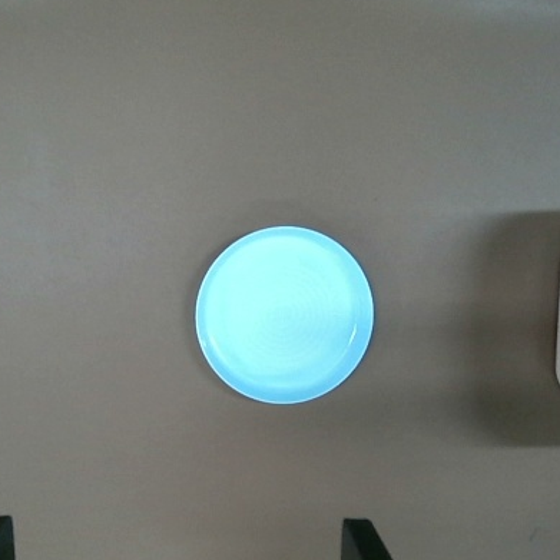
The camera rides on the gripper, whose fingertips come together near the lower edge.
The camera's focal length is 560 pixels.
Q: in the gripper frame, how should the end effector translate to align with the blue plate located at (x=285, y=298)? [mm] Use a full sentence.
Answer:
For the TCP to aim directly at the blue plate, the required in-plane correction is 88 millimetres to the right and 68 millimetres up.
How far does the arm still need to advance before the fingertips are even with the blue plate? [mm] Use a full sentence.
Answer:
Along the tool axis, the blue plate sits beyond the tool tip by 435 millimetres.
